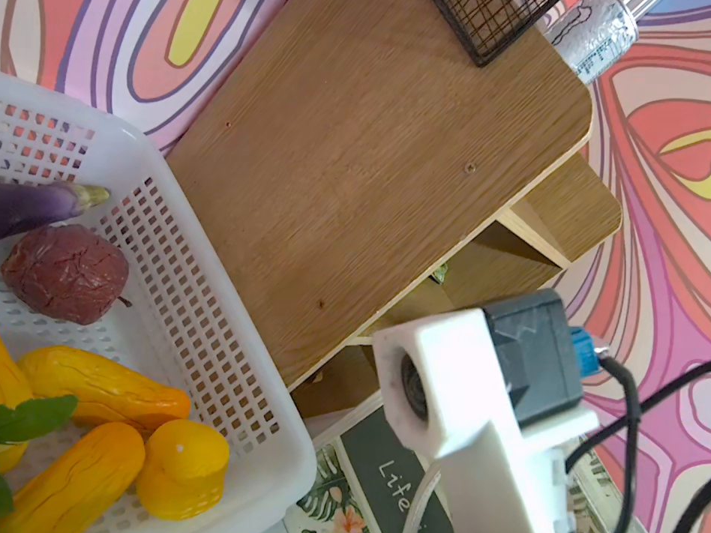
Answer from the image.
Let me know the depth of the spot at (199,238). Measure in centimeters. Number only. 45.4
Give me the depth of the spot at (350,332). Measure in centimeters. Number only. 39.3
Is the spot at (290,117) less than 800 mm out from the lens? Yep
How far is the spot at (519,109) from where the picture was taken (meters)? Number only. 0.345
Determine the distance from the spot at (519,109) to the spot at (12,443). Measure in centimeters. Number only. 35.7
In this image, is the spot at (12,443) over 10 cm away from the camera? Yep
